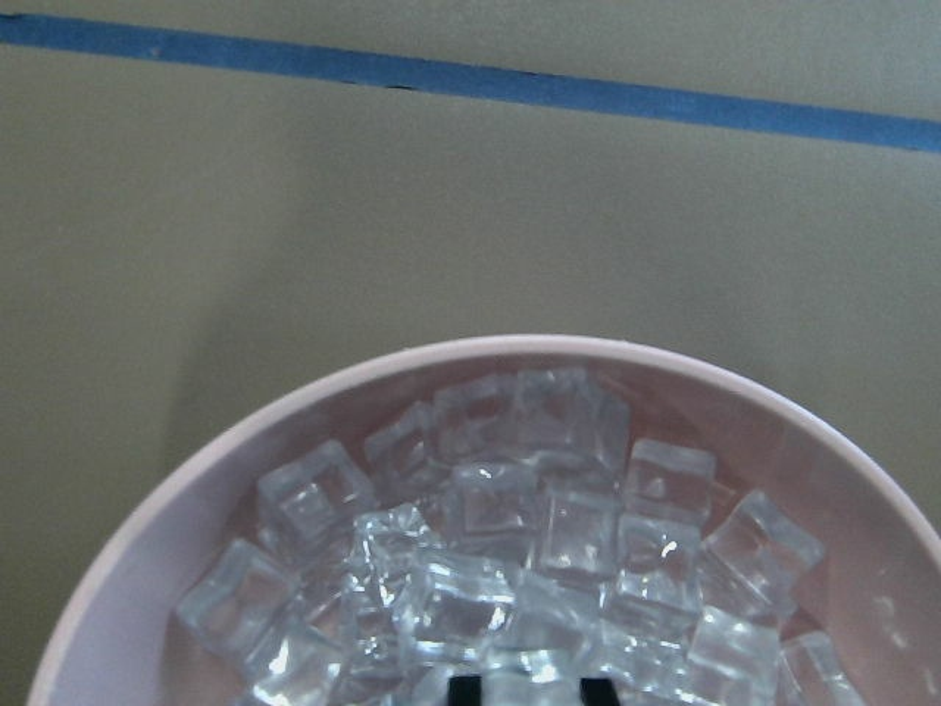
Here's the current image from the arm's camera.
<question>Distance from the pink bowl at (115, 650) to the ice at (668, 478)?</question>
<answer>It's about 13.8 centimetres.</answer>
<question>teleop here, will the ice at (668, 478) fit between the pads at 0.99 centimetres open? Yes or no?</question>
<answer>No</answer>
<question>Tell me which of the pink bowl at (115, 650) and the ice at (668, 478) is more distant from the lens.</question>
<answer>The ice, by depth.</answer>
